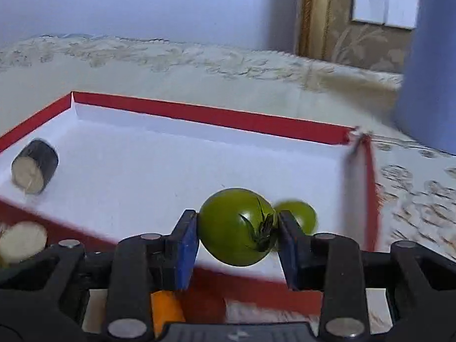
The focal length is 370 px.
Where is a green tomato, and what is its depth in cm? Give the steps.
Pixel: (235, 234)
Endpoints: (234, 266), (238, 187)
Size in the image = sqrt((238 - 234)^2 + (266 - 187)^2) = 79 px
Physical size ≈ 3.0 cm
Depth = focal length * physical size / size in the image = 370 * 3.0 / 79 = 14.1 cm
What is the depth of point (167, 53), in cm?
65.0
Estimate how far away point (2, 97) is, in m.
0.45
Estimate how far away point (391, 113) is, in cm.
46.2
